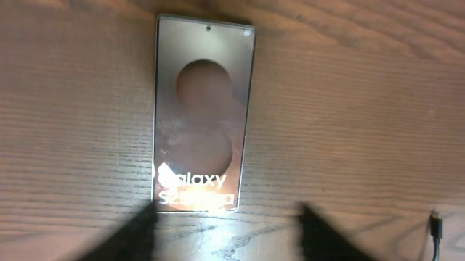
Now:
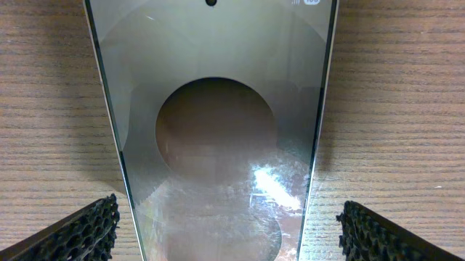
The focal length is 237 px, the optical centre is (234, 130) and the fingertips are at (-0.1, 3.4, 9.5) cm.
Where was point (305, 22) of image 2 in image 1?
[243, 42]
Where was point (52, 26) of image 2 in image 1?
[135, 33]
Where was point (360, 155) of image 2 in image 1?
[270, 110]
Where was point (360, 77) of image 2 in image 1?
[267, 70]
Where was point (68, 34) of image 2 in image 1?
[142, 37]
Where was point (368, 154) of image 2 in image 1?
[274, 110]
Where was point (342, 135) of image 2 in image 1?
[260, 98]
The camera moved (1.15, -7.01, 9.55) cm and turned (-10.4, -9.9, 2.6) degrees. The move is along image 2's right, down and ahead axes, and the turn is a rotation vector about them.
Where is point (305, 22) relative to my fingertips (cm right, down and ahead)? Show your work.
Same point in image 1: (243, 42)
Lens distortion: small
With the camera's turn undone = (243, 42) rotated by (10.4, 9.9, -2.6) degrees = (282, -15)
Shift in y = -15 - 22 = -37 px
Pixels from centre = -15 - 130 = -145 px
Depth = (focal length * move down - pixels from centre * move ahead) / shift = (237 * (-7.01) - (-145) * 9.55) / (-37) = (-1661.37 - (-1384.75)) / (-37) = -276.62 / (-37) = 7.5 cm
Right of the camera = (x - centre x) * depth / focal length = (305 - 234) * 7.5 / 237 = 2.2 cm
Down from the camera = (y - centre y) * depth / focal length = (22 - 130) * 7.5 / 237 = -3.4 cm
Offset = (right, down, depth) - fingertips = (2.2, -3.4, 7.5) - (-0.1, 3.4, 9.5) = (2.3, -6.8, -2.0) cm
Between the fingers? no
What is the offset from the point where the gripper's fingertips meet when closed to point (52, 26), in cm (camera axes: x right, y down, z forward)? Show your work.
Same point in image 1: (135, 33)
Lens distortion: small
With the camera's turn undone = (135, 33) rotated by (10.4, 9.9, -2.6) degrees = (168, -10)
Shift in x = 168 - 52 = 116 px
Pixels from centre = 168 - 234 = -66 px
Depth = (focal length * move right - pixels from centre * move ahead) / shift = (237 * 1.15 - (-66) * 9.55) / 116 = (272.55 - (-630.3)) / 116 = 902.85 / 116 = 7.8 cm
Right of the camera: about -6.1 cm
Down from the camera: about -3.5 cm
Offset = (right, down, depth) - fingertips = (-6.1, -3.5, 7.8) - (-0.1, 3.4, 9.5) = (-6.0, -6.9, -1.7) cm
Between the fingers? no
